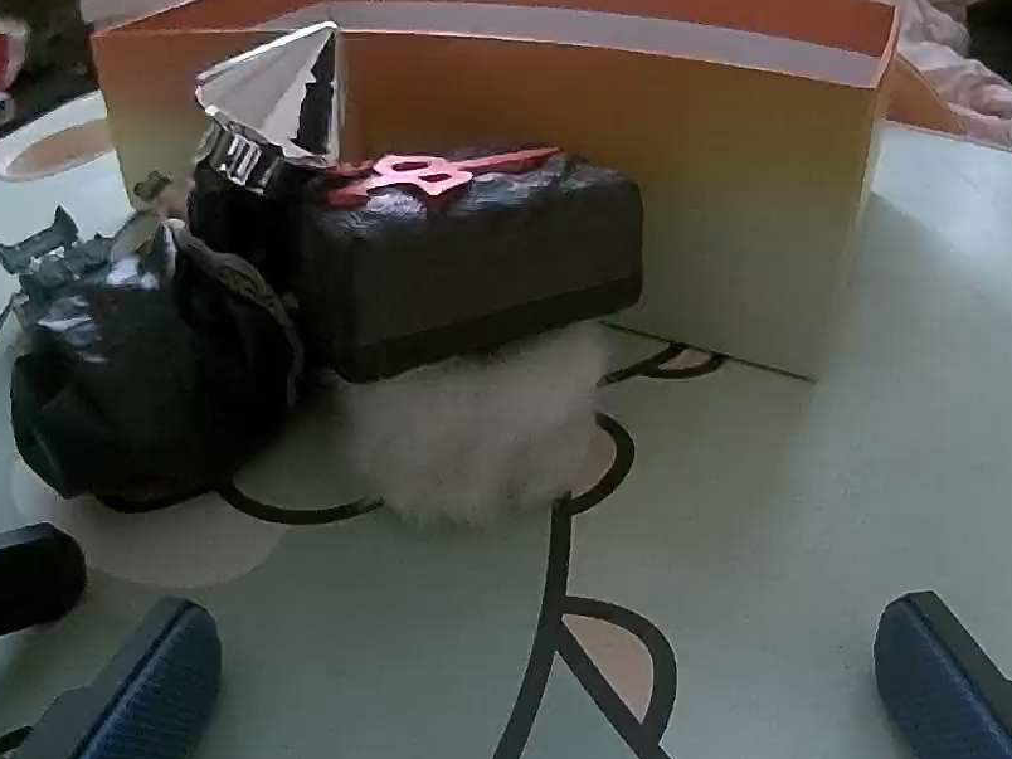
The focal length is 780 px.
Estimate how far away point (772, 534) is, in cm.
13.5
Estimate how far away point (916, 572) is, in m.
0.13
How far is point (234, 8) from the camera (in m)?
0.27
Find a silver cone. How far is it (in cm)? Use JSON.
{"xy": [285, 93], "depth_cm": 12.1}
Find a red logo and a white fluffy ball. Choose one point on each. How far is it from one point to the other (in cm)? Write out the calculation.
Red logo: at (431, 175), depth: about 12.9 cm
White fluffy ball: at (478, 434), depth: about 12.3 cm
Offset in the image plane: about 4.5 cm
Depth offset = 12.9 - 12.3 = 0.6 cm
Distance = sqrt(offset in the image plane^2 + depth offset^2) = sqrt(4.5^2 + 0.6^2) = 4.5 cm
